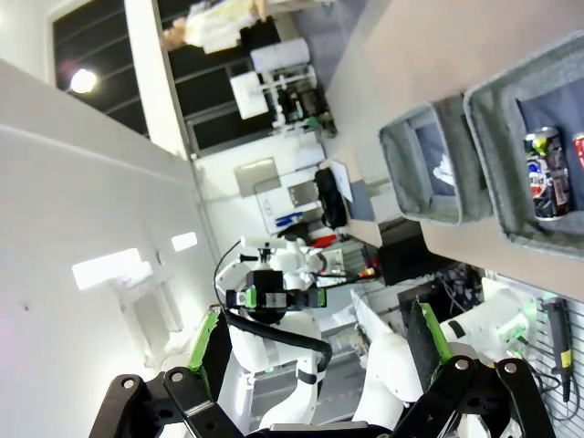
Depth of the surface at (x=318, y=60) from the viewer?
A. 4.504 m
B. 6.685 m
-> A
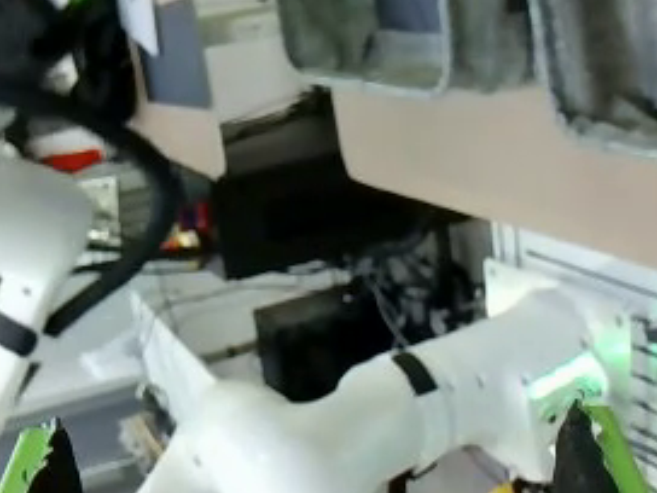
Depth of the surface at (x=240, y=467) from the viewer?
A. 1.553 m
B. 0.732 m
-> B
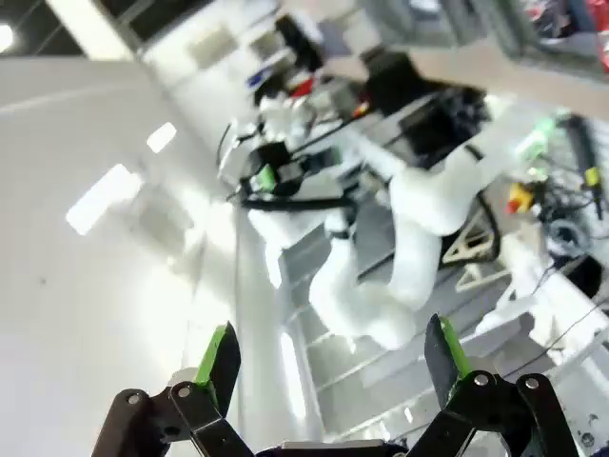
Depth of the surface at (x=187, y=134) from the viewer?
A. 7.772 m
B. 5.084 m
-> B
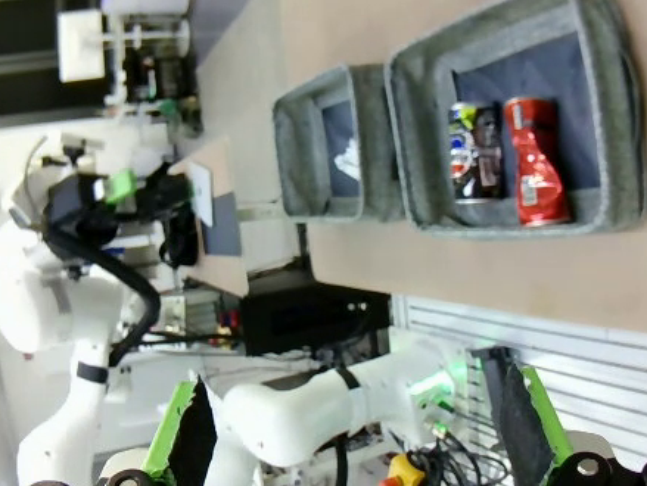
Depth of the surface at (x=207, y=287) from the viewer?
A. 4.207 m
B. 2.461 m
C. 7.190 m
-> B
